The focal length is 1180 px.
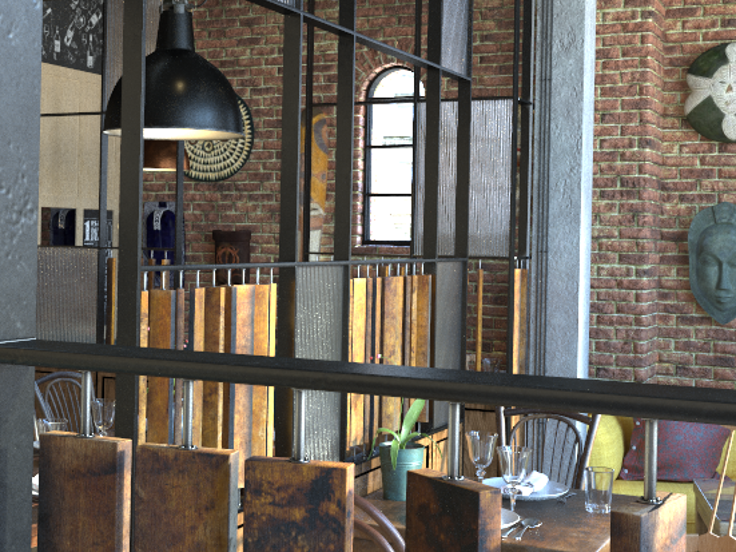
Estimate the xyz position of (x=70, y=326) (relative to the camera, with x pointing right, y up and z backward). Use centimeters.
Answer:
(-149, -25, -583)

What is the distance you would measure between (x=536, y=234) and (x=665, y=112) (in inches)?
66.0

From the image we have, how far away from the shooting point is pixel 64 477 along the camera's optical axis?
0.70 m

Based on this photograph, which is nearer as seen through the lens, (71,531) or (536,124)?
(71,531)

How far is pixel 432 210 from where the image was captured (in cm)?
408

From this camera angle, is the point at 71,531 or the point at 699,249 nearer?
the point at 71,531

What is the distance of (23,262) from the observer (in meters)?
0.74

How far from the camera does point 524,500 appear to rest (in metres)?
3.55

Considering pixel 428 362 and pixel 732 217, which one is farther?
pixel 732 217

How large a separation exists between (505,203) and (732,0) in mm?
2184

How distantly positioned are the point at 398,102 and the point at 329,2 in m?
2.30

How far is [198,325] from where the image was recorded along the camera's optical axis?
2.69 meters

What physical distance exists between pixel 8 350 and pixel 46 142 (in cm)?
668

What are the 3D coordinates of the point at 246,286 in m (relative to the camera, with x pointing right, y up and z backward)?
(-0.30, -0.03, -2.89)

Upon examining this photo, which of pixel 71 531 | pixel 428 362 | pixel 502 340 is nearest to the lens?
pixel 71 531

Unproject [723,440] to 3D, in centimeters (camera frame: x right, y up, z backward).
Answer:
(167, -77, -571)

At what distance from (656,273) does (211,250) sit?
279 cm

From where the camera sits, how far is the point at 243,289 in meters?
2.89

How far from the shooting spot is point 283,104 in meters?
3.10

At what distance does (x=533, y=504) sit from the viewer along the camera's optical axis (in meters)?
3.50

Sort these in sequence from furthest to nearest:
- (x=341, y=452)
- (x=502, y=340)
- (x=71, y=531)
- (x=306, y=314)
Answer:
(x=502, y=340)
(x=341, y=452)
(x=306, y=314)
(x=71, y=531)

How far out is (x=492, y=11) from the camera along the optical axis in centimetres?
675

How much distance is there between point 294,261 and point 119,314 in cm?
74
